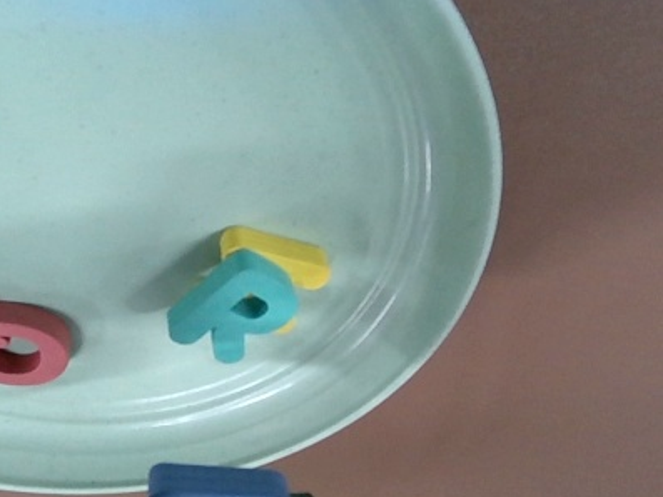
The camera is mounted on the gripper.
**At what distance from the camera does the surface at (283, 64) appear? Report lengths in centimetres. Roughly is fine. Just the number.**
15

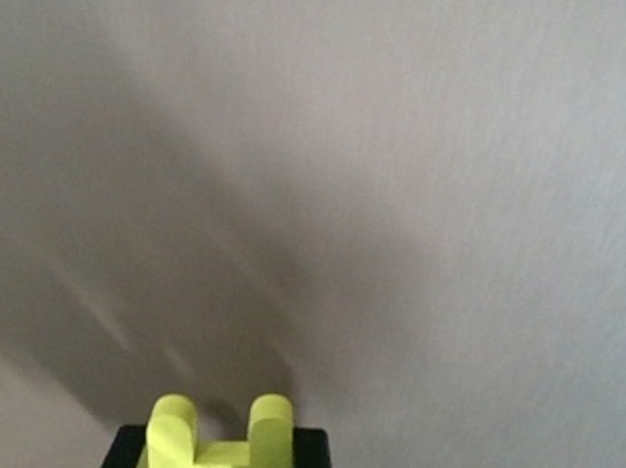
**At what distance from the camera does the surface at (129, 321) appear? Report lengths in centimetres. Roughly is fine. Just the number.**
16

